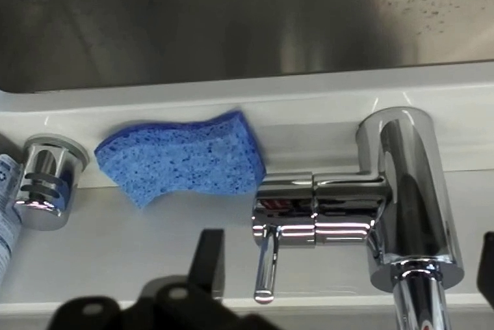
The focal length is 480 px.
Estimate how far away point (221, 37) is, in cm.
38.0
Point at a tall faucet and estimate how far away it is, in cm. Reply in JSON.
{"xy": [409, 195], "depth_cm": 28.5}
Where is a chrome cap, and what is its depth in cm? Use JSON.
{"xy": [52, 182], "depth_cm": 33.4}
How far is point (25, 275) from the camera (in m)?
0.360
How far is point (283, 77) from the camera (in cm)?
32.0
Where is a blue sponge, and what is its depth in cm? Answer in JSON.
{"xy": [186, 158], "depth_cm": 33.8}
